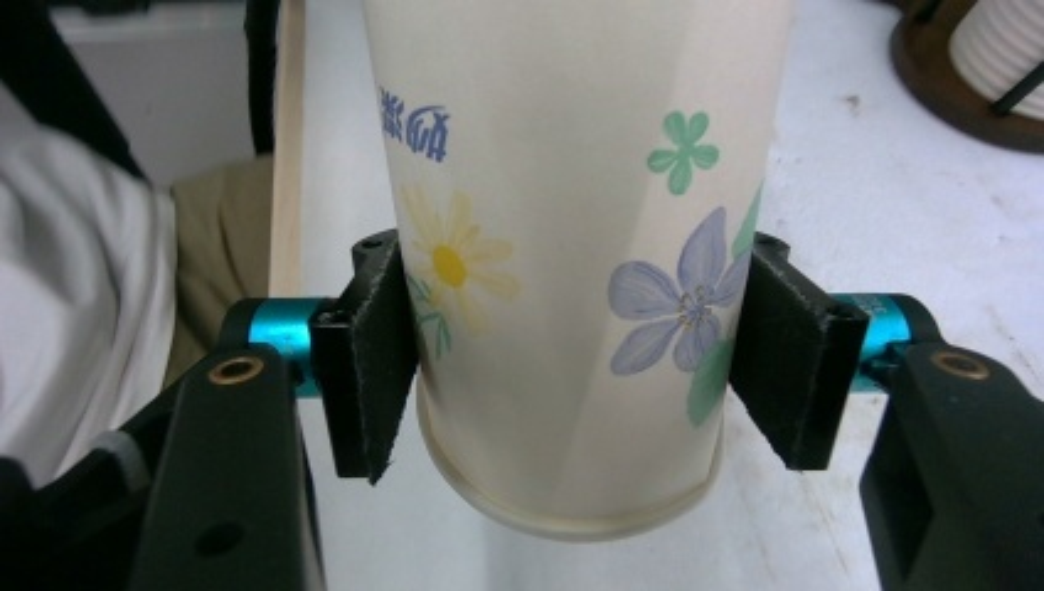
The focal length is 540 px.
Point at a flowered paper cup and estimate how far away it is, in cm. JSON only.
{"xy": [579, 245], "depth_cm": 7.2}
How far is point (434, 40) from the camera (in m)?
0.065
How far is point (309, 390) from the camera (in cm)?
8.2
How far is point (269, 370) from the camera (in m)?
0.071
